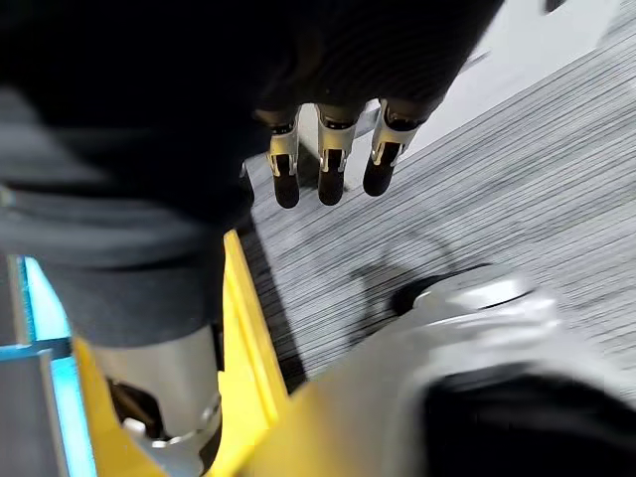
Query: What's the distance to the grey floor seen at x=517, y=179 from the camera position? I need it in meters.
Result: 0.490
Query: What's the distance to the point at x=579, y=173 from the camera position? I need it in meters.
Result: 0.454
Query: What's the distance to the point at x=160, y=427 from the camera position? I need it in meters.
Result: 0.073
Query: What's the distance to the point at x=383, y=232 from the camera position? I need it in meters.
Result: 0.580
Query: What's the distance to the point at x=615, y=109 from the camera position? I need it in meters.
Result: 0.440
